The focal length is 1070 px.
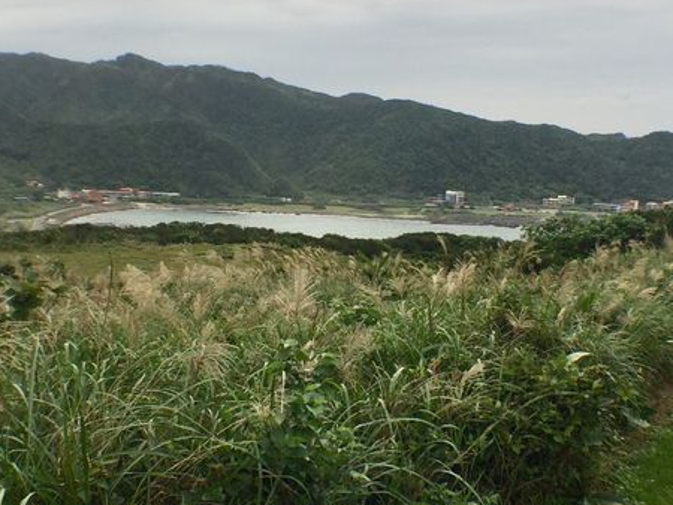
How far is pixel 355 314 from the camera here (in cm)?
720

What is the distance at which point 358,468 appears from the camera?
15.1 feet

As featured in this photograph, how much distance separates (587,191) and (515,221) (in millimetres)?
17437

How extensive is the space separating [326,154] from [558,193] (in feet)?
65.8

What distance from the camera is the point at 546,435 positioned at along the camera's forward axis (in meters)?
5.96

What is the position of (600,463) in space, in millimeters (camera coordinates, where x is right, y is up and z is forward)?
(1557, -1247, 6315)

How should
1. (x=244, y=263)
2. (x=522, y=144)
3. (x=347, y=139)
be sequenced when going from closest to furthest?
1. (x=244, y=263)
2. (x=522, y=144)
3. (x=347, y=139)

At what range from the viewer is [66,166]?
49903mm

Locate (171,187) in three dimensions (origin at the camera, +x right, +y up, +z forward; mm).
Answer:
(-7362, 2907, 47880)

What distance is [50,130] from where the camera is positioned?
185ft

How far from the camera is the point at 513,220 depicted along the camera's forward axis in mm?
27811

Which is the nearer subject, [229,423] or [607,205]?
[229,423]

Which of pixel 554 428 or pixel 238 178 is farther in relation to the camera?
pixel 238 178

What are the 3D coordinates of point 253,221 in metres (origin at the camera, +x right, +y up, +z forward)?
(-2.29, 0.85, 29.68)

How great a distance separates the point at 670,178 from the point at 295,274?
39.4 m

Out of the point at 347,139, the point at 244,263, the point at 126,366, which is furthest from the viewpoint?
the point at 347,139

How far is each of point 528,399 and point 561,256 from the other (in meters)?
13.4

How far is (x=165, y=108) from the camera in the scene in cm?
7555

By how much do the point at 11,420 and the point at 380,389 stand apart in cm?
220

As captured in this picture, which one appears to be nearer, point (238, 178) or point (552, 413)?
point (552, 413)

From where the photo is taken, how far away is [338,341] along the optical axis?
5971 millimetres

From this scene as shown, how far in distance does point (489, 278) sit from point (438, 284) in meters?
1.72

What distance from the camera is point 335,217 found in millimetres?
32180
